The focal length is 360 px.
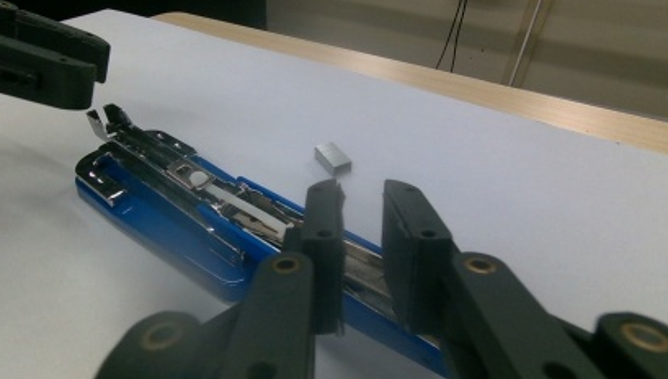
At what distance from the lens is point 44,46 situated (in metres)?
0.174

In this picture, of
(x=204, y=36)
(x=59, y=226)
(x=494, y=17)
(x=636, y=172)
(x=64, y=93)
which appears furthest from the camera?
(x=494, y=17)

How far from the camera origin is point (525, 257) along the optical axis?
167 mm

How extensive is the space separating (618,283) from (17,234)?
0.283 metres

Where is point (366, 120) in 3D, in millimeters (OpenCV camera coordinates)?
(24, -51, 259)

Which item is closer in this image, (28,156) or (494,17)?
(28,156)

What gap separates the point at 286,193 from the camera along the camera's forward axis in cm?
19.9

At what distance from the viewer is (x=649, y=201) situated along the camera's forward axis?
0.196 m

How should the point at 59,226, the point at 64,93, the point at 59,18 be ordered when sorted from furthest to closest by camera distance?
the point at 59,18
the point at 59,226
the point at 64,93

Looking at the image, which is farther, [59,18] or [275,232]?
[59,18]

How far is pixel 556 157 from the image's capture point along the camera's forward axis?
22.7 centimetres

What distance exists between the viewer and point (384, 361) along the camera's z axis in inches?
5.10

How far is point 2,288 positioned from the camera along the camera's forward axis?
151 millimetres

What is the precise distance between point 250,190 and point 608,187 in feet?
0.660

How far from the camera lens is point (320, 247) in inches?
2.98

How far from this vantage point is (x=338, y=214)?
0.085m

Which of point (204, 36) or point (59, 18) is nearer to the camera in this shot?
point (204, 36)

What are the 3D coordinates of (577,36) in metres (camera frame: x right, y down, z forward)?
(0.765, -0.481, 1.115)

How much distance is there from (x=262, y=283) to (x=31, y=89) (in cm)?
15.7

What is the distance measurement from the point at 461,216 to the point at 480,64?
4.199 ft

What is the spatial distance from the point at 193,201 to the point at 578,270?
0.175 metres

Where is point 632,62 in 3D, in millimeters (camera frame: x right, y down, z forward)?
(914, -387, 1088)

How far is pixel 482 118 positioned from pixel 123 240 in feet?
0.800
